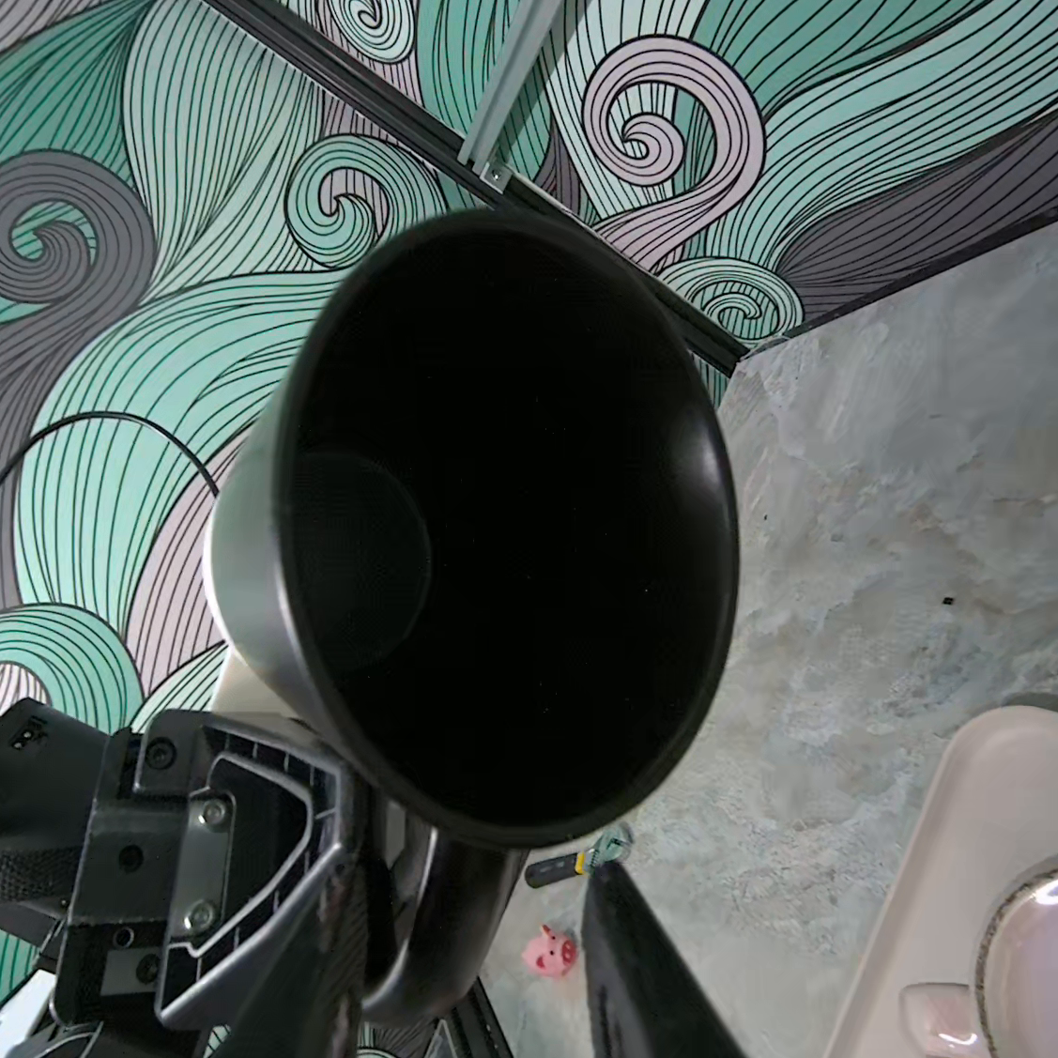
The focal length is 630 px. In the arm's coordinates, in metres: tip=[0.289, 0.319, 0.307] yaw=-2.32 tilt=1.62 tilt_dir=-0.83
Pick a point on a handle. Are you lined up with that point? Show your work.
Handle: pixel (442, 937)
Spot straight below the gripper: (465, 896)
Offset right in the image ≈ -0.010 m
Offset up in the image ≈ 0.002 m
Image right, in the arm's axes = (cos(yaw), sin(yaw)) = (cos(-2.32), sin(-2.32)) = (-0.681, -0.732)
Image up, in the arm's axes = (-sin(yaw), cos(yaw)) = (0.732, -0.681)
Move = offset right · image right + offset up · image up = -0.010 · (-0.681, -0.732) + 0.002 · (0.732, -0.681) = (0.008, 0.006) m
Target = tip + move = (0.289, 0.319) + (0.008, 0.006) = (0.297, 0.325) m
Length of the move = √(0.008² + 0.006²) = 0.010 m
Lined up (within 0.02 m)? 0.010 < 0.02, so yes
